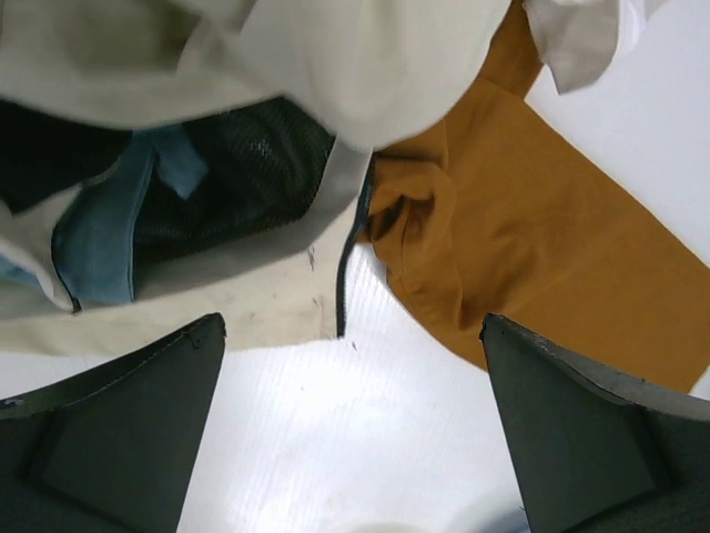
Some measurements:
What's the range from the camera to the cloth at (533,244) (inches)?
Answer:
13.2 inches
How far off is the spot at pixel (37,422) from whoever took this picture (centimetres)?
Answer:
6.4 centimetres
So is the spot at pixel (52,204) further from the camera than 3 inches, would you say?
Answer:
Yes
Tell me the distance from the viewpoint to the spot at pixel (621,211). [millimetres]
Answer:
352 millimetres
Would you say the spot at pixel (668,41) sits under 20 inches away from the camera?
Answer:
Yes
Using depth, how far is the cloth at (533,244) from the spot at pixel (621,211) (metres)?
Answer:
0.087 metres
